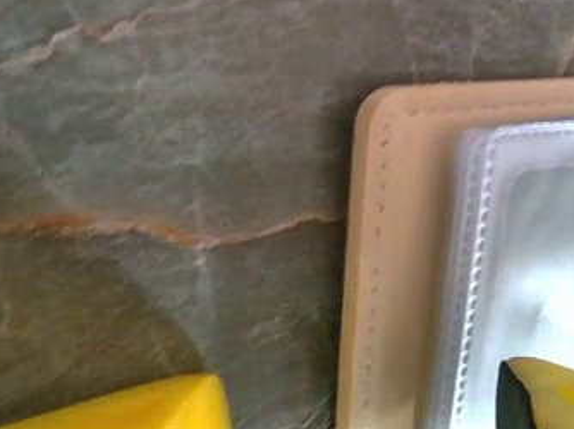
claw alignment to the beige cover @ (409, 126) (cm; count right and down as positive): (0.7, -3.5)
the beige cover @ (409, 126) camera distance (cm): 9.1
